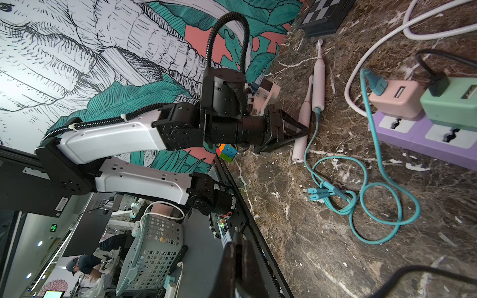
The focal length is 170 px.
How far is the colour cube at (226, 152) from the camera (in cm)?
59.9
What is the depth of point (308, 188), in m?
0.299
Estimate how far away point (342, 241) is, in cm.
24.2
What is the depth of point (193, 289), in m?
0.520
